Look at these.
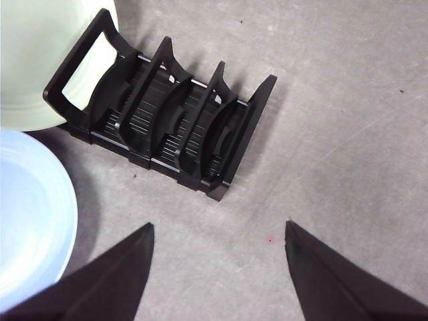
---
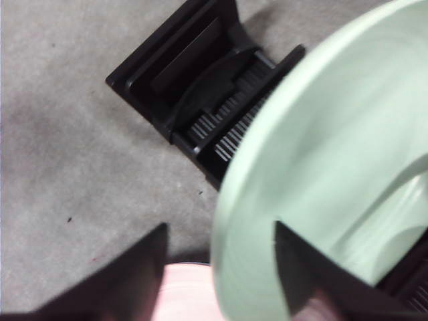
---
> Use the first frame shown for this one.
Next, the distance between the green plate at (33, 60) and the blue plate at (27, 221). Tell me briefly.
~160 mm
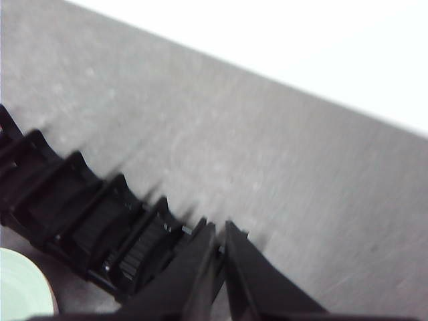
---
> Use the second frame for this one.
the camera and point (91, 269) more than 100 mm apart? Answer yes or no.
Yes.
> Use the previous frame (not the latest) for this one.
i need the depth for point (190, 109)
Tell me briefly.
That's 263 mm.
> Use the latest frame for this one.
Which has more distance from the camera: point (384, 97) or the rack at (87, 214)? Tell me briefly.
Point (384, 97) lies farther out.
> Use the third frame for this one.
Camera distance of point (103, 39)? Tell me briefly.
715 mm, roughly.
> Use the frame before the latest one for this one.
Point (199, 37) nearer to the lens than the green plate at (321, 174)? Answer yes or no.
No.
